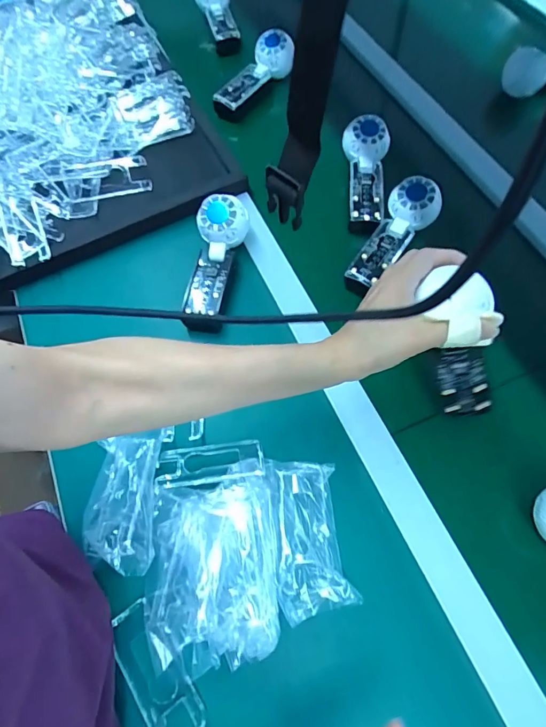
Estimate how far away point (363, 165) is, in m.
0.545
